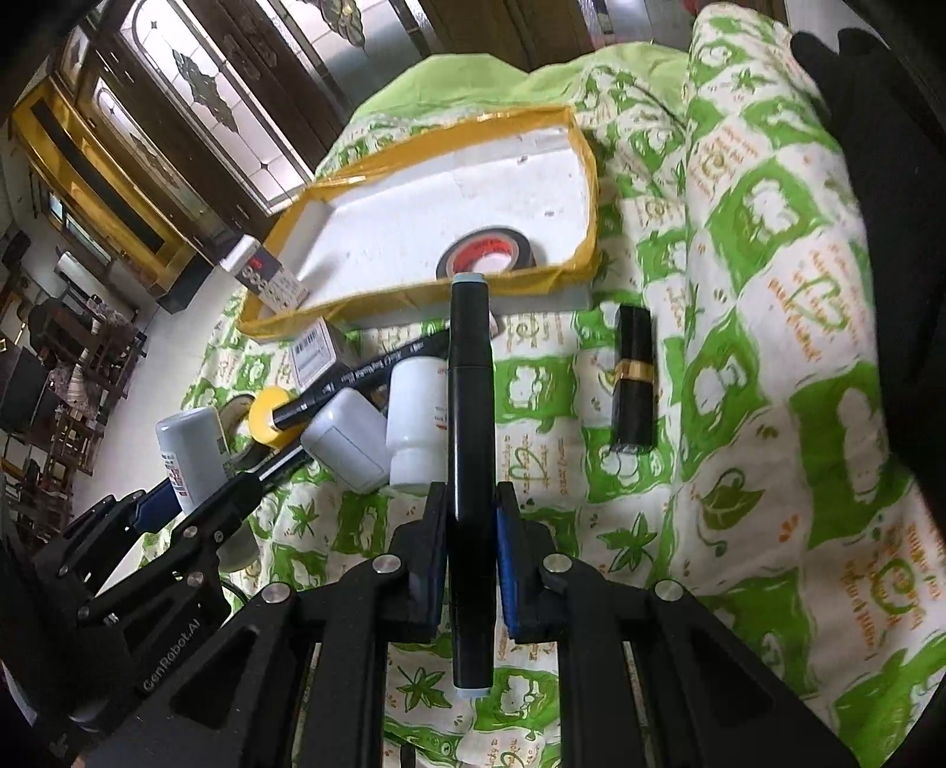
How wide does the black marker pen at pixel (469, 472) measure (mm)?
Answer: ~14 millimeters
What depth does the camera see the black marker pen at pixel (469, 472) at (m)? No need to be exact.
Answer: ~0.11 meters
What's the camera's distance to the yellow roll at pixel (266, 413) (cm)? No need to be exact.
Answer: ~21 centimeters
